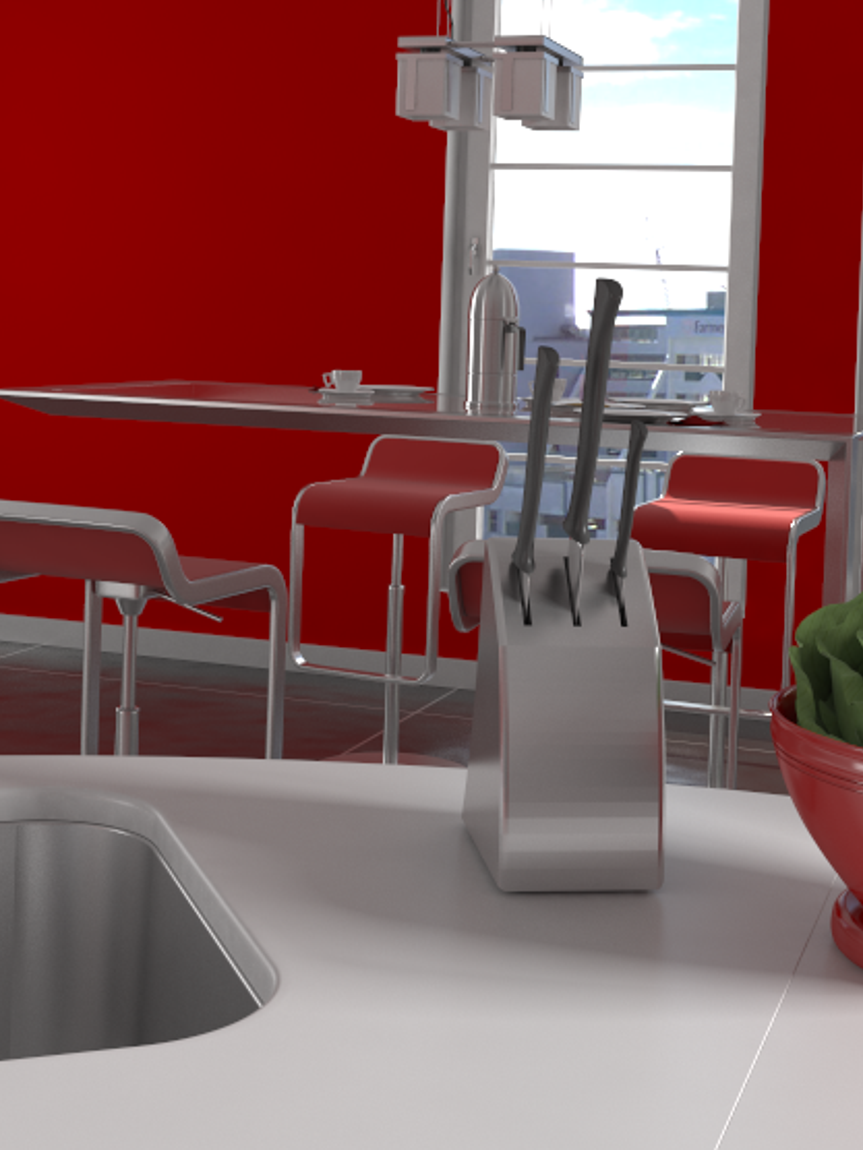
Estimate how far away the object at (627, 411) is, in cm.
338.6
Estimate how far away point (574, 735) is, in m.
1.00
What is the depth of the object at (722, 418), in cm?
351.8
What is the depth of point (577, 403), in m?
3.63
